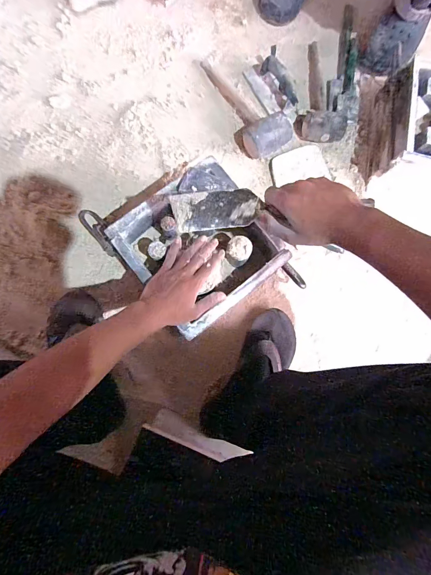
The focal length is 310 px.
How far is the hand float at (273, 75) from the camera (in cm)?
71.7
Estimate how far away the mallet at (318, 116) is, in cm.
70.9
